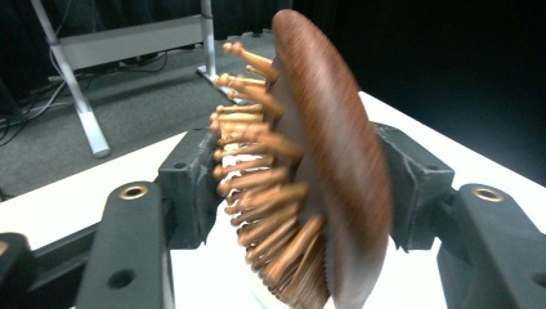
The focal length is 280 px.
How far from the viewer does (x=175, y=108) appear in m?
1.596

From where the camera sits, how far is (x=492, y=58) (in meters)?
0.705

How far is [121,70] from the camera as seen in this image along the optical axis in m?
1.866

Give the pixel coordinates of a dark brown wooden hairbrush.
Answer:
[334, 168]

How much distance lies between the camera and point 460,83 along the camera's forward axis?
31.16 inches

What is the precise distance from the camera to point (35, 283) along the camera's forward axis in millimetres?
61

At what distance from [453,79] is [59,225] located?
0.952 metres

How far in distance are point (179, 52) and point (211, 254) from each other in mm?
2167

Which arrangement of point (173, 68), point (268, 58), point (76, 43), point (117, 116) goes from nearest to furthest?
1. point (76, 43)
2. point (117, 116)
3. point (173, 68)
4. point (268, 58)

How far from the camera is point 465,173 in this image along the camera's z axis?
1.269 feet

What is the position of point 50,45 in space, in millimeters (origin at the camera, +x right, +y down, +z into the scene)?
(-957, -470, 1194)

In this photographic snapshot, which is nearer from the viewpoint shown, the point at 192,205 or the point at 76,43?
the point at 192,205

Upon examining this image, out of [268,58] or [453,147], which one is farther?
[268,58]

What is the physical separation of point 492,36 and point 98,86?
6.264ft

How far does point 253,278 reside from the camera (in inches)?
9.07

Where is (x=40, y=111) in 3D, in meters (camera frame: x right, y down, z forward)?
(-1.254, -0.234, 1.495)

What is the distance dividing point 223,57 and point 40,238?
199.2cm

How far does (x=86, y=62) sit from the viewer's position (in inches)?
53.49
